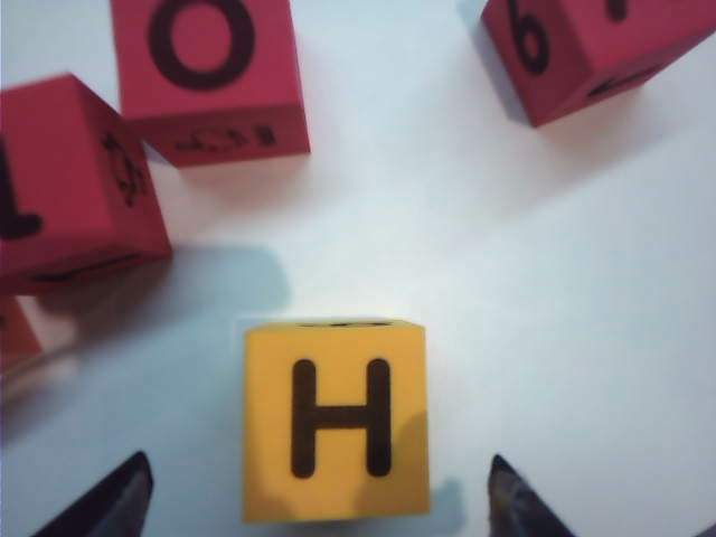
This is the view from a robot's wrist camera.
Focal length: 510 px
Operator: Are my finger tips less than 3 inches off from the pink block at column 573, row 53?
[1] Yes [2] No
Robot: 2
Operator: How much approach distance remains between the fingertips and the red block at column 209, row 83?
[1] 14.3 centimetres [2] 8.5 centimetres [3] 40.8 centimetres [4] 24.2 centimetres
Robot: 2
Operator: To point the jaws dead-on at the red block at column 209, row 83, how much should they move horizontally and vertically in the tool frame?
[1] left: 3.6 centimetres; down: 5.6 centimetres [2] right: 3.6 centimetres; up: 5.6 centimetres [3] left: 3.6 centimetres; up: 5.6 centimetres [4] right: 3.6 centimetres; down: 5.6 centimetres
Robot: 3
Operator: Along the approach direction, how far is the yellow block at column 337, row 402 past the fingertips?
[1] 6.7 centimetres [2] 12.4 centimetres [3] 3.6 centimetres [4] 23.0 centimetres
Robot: 3
